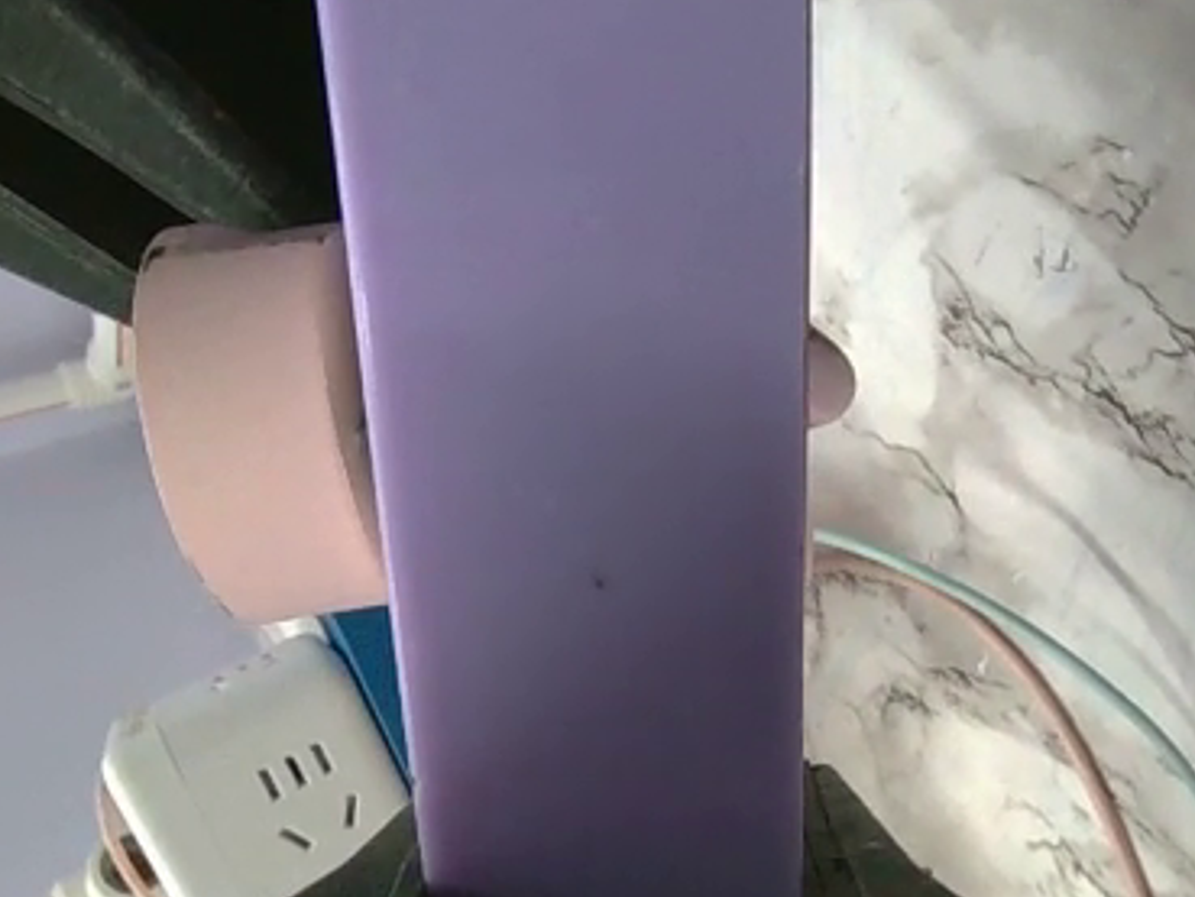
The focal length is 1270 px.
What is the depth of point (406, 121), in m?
0.08
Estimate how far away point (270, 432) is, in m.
0.10
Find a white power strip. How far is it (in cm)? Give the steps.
Location: (250, 785)
Endpoints: (138, 844), (373, 727)
Span in the image = √((373 − 138)² + (844 − 727)²) = 263 px
Actual span ≈ 6.1 cm
Depth = focal length × actual span ÷ span in the image = 1270 × 6.1 ÷ 263 = 29.5 cm
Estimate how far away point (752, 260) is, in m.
0.08
